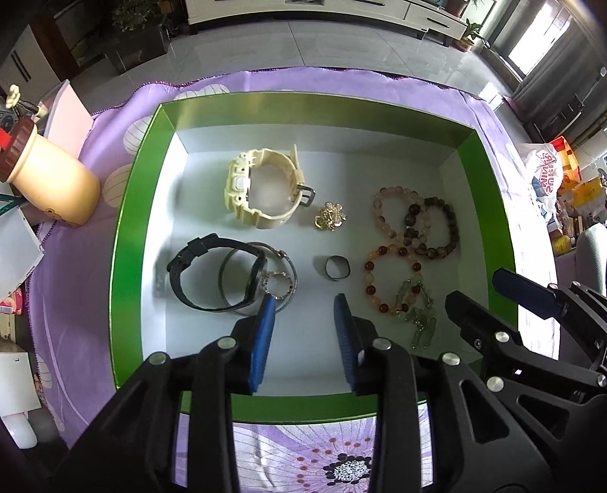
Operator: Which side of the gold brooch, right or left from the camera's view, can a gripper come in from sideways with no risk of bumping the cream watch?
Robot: right
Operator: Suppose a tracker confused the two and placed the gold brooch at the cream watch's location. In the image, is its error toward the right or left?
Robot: left
